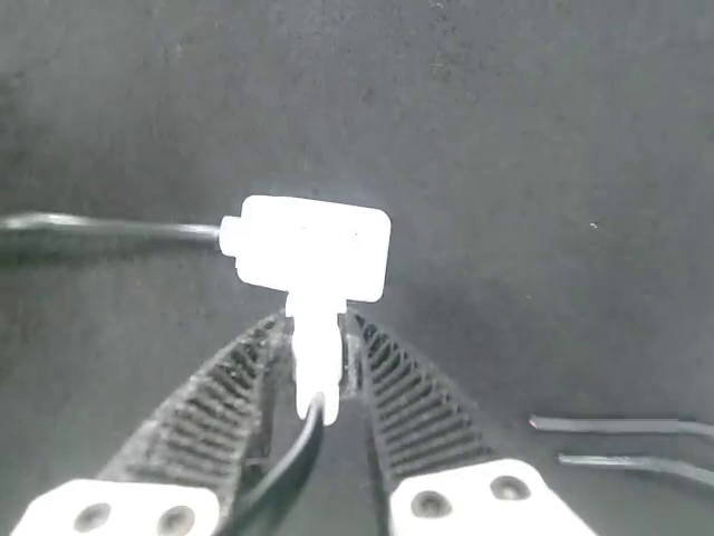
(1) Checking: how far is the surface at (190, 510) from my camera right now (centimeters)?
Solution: Maybe 7.2 centimeters.
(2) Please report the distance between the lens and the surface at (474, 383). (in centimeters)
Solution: It's 19.7 centimeters away.
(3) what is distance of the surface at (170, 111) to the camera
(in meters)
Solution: Looks like 0.184 meters.
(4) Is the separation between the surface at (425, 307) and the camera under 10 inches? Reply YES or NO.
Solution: YES
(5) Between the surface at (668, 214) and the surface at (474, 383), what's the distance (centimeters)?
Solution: They're about 10.4 centimeters apart.
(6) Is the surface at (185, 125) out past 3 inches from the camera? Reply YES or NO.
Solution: YES
